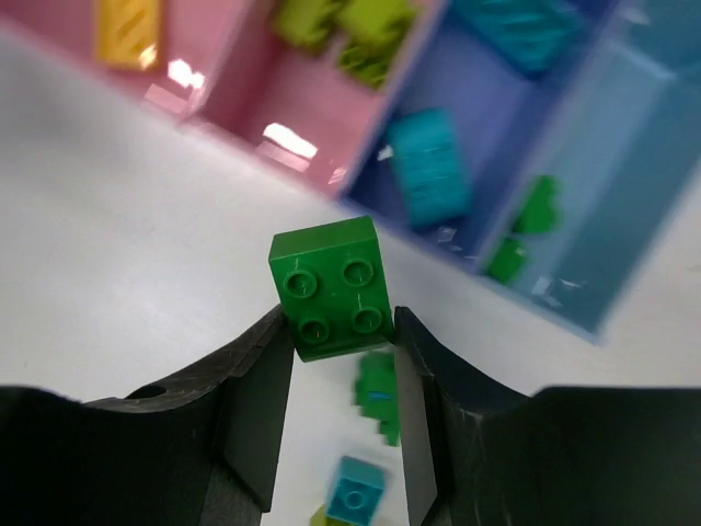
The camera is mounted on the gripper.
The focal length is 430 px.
Operator: i need the depth for pixel (564, 353)
Robot: Somewhere near 29.1 centimeters.
Operator: i need the depth for pixel (187, 341)
Robot: Somewhere near 28.0 centimeters.
Operator: i need the depth for pixel (318, 304)
Robot: Somewhere near 13.2 centimeters.
Operator: i need the depth for pixel (593, 361)
Robot: Somewhere near 29.3 centimeters.
Operator: i need the depth for pixel (81, 263)
Robot: Somewhere near 26.9 centimeters.
Operator: i need the depth for pixel (175, 401)
Robot: Somewhere near 6.7 centimeters.
Operator: camera to pixel (334, 92) distance pls
Robot: About 25.5 centimeters from the camera.
